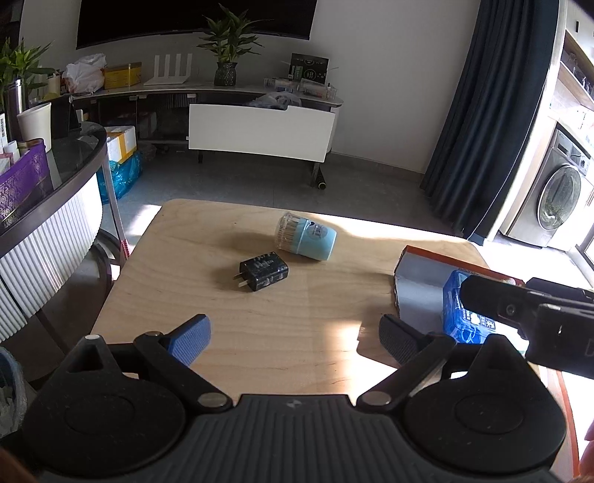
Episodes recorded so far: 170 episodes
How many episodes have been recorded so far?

170 episodes

need width of the blue canister at pixel 306,242
Measure in centimetres. Number only.

4.4

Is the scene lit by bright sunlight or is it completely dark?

Bright sunlight

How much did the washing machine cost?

Can't tell from the photo

What's the depth of the wooden worktop at pixel 230,297 in this frame (centimetres)? Number only.

28.0

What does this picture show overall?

A gripper reaches over a light wooden table holding a few small items, in a room with plants, a dark curtain and a washing machine.

Need the blue canister at pixel 306,242's length. Measure in centimetres. Number only.

7.0

